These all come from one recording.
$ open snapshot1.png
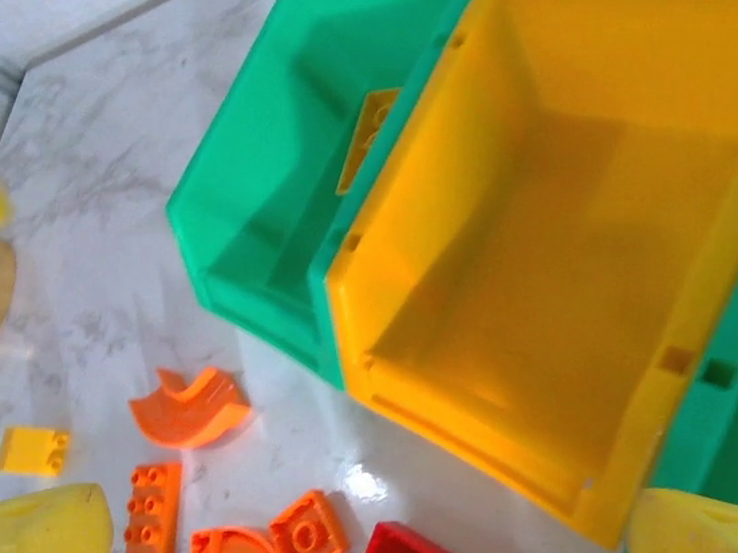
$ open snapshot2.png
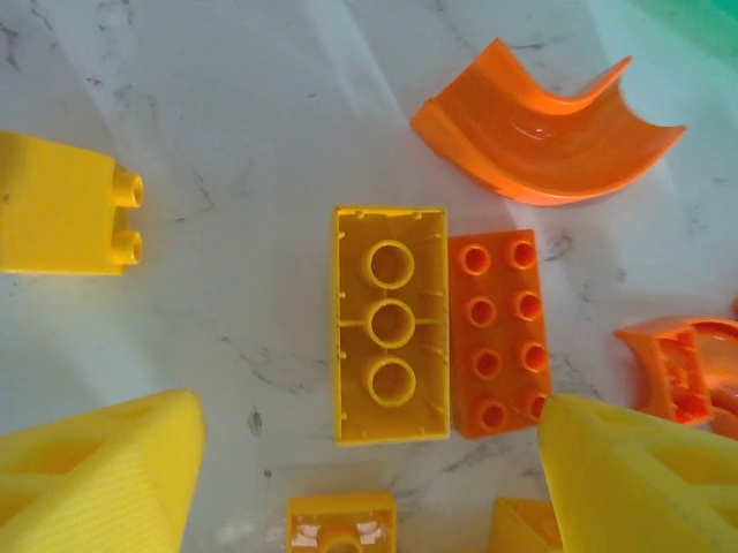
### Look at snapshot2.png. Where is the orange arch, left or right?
Right.

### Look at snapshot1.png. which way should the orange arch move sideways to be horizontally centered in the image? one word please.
Right.

